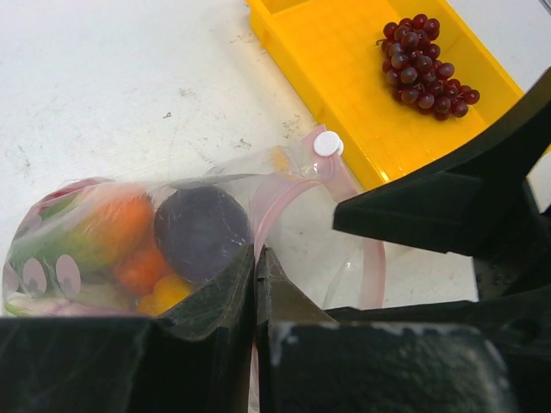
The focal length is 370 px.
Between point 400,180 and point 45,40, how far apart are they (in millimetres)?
472

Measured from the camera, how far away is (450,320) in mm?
117

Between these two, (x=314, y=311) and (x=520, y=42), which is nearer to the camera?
(x=314, y=311)

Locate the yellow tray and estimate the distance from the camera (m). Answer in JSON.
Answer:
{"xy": [337, 60], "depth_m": 0.512}

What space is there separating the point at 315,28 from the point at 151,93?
24.6cm

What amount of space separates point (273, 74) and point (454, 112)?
242mm

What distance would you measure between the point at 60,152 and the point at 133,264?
0.715ft

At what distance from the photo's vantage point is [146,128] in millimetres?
436

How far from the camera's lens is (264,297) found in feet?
0.306

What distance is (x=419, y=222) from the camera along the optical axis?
19.0cm

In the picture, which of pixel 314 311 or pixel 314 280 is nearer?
pixel 314 311

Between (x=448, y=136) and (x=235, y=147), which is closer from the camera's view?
(x=235, y=147)

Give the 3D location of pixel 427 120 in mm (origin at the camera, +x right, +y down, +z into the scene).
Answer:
(205, -115, 505)

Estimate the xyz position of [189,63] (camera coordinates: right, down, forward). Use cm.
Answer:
(-10.9, -18.2, 47.4)

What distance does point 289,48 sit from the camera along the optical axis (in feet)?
1.425

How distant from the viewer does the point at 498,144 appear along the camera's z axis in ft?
0.514

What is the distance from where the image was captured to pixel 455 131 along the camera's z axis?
50.8 cm

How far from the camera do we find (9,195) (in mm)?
385

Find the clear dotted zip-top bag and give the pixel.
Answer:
(80, 249)
